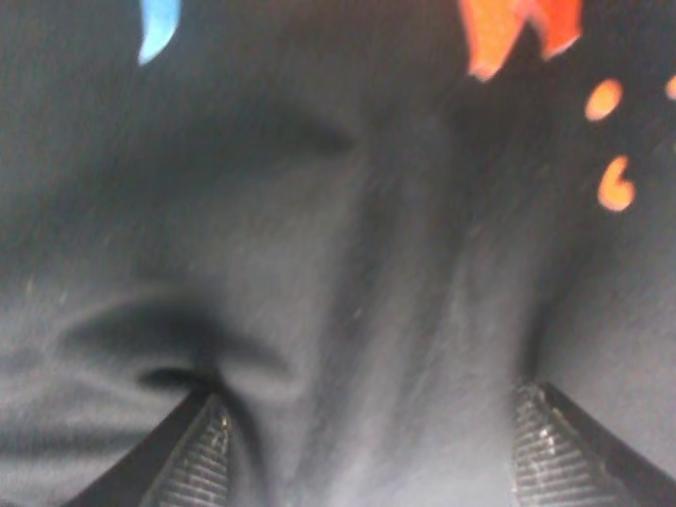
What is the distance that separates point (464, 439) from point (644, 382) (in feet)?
0.115

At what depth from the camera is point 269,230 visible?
0.102 m

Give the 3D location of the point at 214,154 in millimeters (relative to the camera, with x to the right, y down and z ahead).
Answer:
(-20, -16, 98)

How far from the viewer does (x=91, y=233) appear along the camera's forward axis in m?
0.101

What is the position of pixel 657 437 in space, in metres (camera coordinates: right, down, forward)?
(0.060, 0.035, 0.125)

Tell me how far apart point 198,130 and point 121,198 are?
0.016m

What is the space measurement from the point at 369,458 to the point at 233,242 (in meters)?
0.049

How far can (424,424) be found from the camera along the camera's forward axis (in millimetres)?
119

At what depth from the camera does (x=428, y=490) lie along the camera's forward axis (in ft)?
0.405

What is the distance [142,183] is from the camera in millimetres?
99

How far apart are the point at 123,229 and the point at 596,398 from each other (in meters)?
0.090

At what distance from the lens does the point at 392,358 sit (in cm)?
11.4

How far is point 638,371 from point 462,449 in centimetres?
3.5

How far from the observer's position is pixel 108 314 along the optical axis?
4.10 inches

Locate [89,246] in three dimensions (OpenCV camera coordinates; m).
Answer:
(-0.040, -0.002, 0.101)

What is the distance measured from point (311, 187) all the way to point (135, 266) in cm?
3.1

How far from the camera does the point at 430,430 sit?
11.9 cm

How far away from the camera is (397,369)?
0.114 metres
